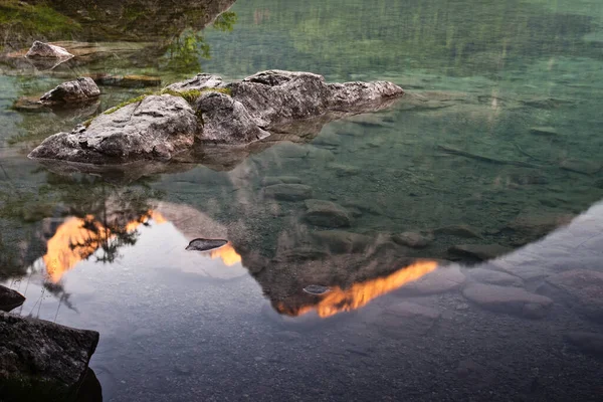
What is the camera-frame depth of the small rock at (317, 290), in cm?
669.9
